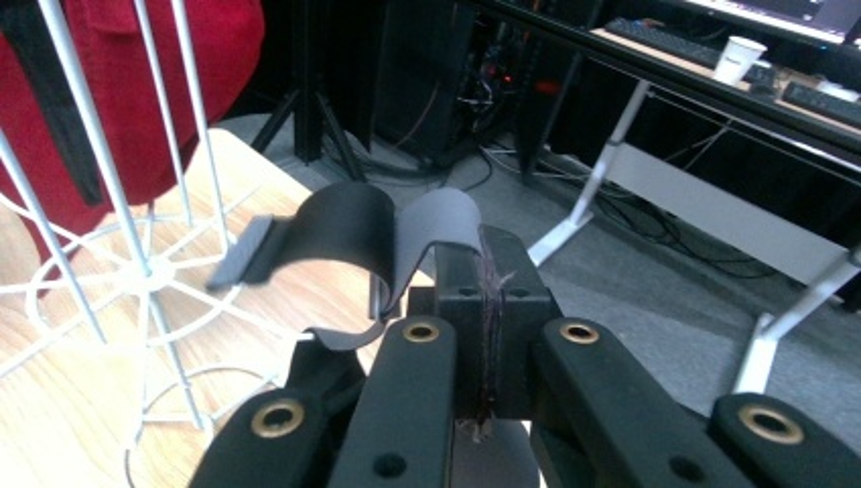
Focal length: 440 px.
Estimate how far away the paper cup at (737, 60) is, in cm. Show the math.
Real span: about 6.8 cm
Edges: (721, 53), (750, 67)
Span in pixels = sqrt((750 - 721)^2 + (67 - 53)^2) = 32 px
Depth = focal length * real span / span in pixels = 440 * 6.8 / 32 = 93.5 cm
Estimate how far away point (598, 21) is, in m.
1.42
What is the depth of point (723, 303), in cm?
159.1
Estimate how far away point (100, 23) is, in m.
0.20
